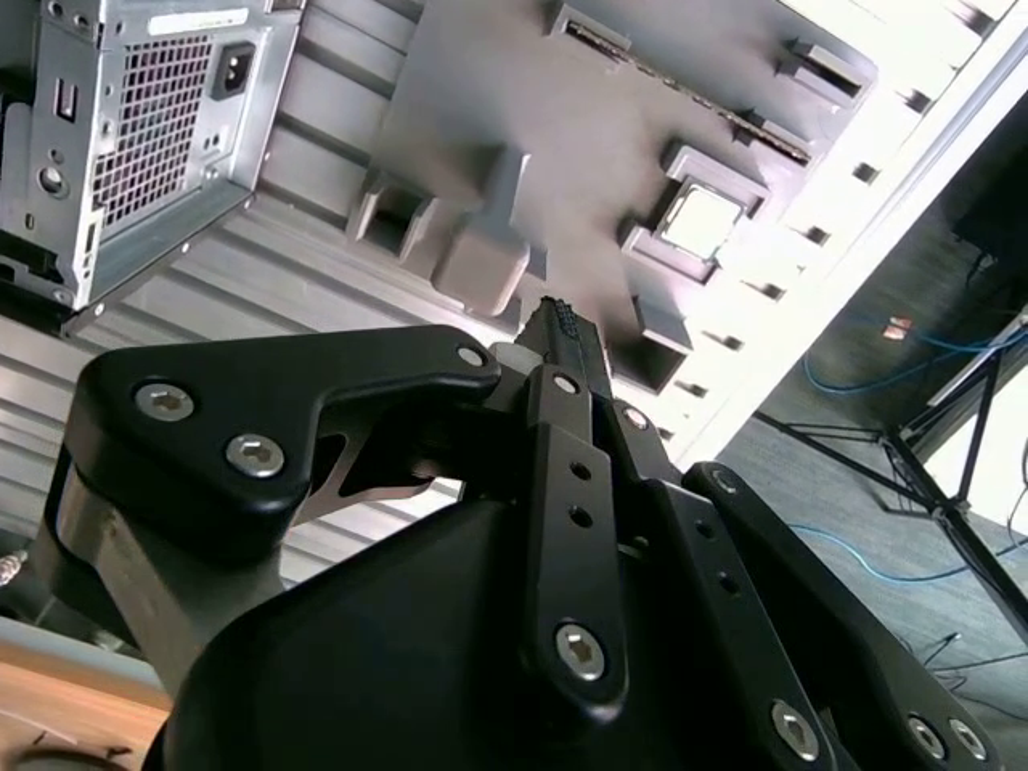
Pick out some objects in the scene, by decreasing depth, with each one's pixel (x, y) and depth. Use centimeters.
- black metal tripod stand: [916, 485]; 120.3 cm
- silver metal computer case: [129, 129]; 23.1 cm

